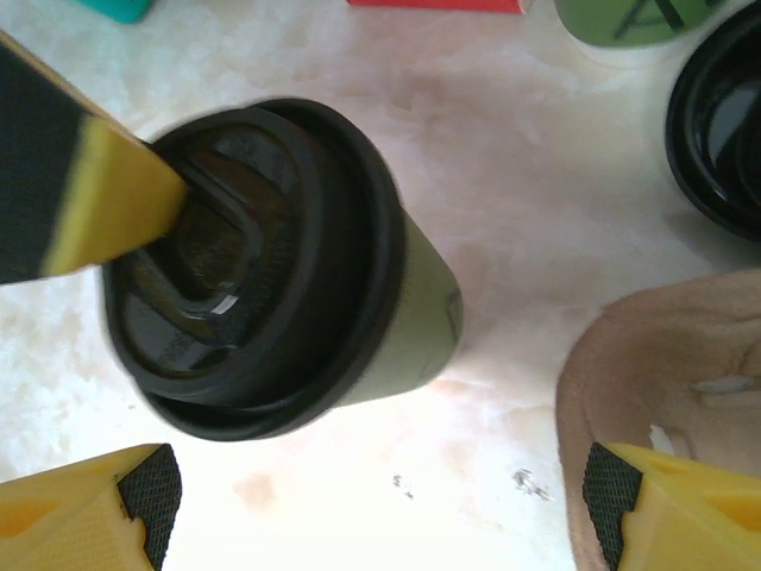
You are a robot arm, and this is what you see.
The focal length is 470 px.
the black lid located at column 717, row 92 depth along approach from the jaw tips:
11 cm.
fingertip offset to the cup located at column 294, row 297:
Left 2 cm, up 3 cm, forward 2 cm.
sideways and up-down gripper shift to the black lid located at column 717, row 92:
Right 12 cm, up 6 cm.
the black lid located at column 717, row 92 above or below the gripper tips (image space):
Above.
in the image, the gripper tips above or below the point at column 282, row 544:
Above.
